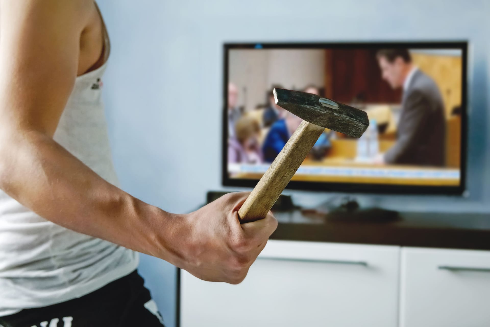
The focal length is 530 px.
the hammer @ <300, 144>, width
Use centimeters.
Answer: I'd say 10.5 centimeters.
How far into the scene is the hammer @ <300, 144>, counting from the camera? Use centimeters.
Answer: Approximately 82.9 centimeters.
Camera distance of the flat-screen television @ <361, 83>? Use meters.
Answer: Depth: 1.714 meters.
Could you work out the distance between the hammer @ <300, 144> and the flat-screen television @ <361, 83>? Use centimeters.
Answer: Around 96.0 centimeters.
